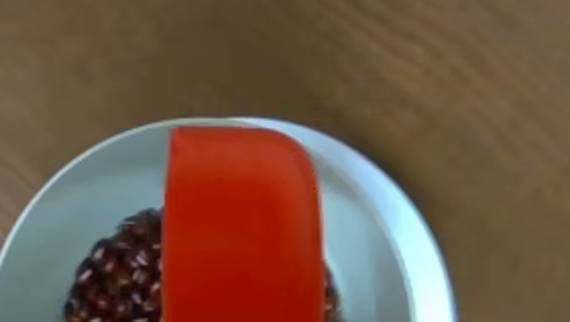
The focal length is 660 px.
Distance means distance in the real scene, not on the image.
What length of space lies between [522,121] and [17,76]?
21.7cm

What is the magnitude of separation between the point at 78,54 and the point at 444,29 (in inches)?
6.25

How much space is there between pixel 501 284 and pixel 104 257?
152mm

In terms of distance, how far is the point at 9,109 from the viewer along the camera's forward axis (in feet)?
0.944

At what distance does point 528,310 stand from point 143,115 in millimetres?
173

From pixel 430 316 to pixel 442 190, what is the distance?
70 millimetres

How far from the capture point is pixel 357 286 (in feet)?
0.679

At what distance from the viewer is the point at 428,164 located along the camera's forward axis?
0.922 feet

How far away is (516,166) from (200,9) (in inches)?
5.81

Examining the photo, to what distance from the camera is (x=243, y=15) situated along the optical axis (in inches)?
11.83

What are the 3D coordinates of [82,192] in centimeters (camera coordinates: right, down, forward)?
(-6.3, 1.0, 19.9)

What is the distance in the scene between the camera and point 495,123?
0.938 ft

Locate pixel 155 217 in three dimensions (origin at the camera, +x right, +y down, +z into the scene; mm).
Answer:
(-45, 19, 225)

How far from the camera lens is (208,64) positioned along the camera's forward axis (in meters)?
0.294

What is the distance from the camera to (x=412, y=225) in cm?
23.3

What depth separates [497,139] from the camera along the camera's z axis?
0.932ft

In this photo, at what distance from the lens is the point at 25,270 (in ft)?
0.624

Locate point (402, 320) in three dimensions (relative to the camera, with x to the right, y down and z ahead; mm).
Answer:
(31, 44, 183)
